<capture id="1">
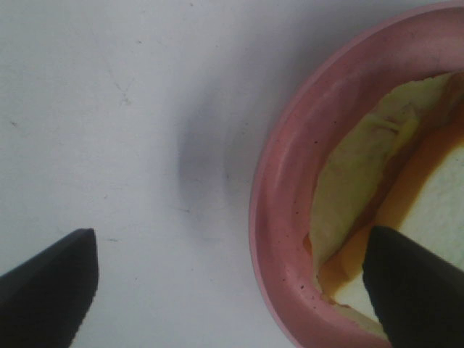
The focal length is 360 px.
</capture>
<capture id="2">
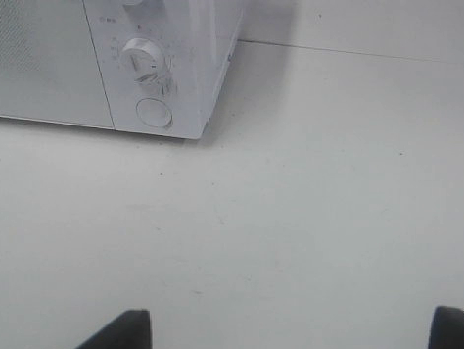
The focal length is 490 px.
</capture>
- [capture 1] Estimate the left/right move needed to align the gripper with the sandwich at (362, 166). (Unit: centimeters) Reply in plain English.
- Maybe 7.0 cm right.
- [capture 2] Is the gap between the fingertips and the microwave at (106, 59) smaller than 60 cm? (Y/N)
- Y
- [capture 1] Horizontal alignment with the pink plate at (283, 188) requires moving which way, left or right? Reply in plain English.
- Right for the pink plate at (283, 188).
